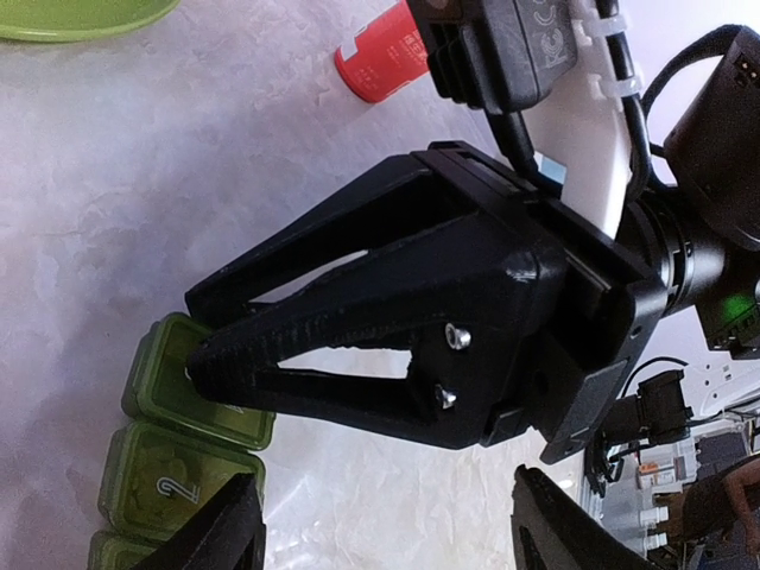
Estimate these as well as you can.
### Approach-axis distance from fingertips to the red bottle, please.
about 22.8 centimetres

### Find how much the red bottle is above or below the end effector axis, per the wrist camera.
up by 11.2 centimetres

